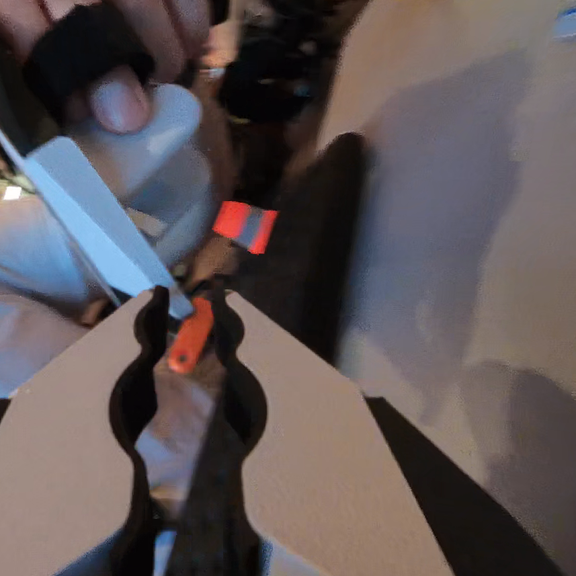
From the lens, pixel (355,415) is about 3.7 in away.
The depth of pixel (342,236) is 13.1 in.
Seen from the camera, pixel (451,343) lies at a depth of 8.3 in.
The distance of pixel (441,32) from pixel (87,351) is about 14.8 in.
Pixel (478,401) and pixel (99,176) differ in depth, and the closer of them is pixel (99,176).
Of the two, pixel (87,351) and pixel (441,32), the one nearest the camera is pixel (87,351).
Pixel (451,343) and pixel (478,401) sit about 1.2 in from each other.
